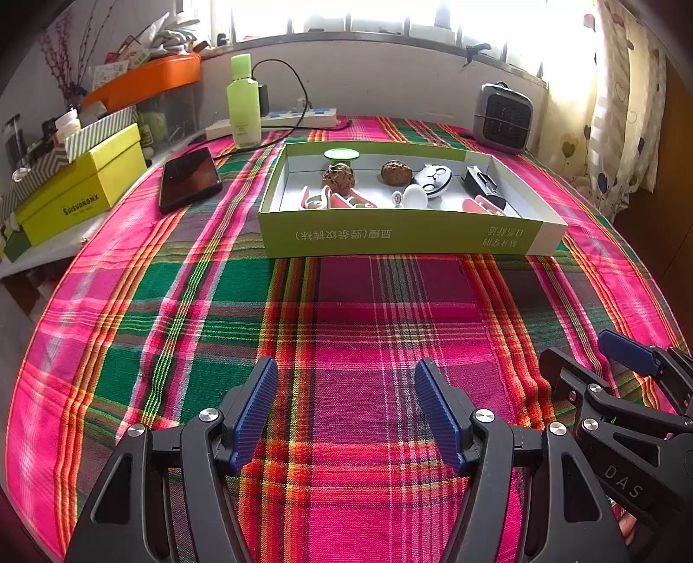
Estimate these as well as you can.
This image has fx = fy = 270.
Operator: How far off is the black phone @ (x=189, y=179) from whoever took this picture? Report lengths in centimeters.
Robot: Approximately 24.9 centimeters.
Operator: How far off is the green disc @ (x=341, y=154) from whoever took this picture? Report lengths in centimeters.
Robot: Approximately 22.3 centimeters.
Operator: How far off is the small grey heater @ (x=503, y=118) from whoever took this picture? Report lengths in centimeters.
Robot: Approximately 34.6 centimeters.
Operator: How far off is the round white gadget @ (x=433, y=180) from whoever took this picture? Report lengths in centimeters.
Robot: Approximately 22.0 centimeters.
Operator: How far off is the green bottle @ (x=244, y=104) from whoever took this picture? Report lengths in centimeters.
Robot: Approximately 29.3 centimeters.
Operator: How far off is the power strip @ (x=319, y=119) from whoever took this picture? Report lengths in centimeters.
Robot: Approximately 39.5 centimeters.
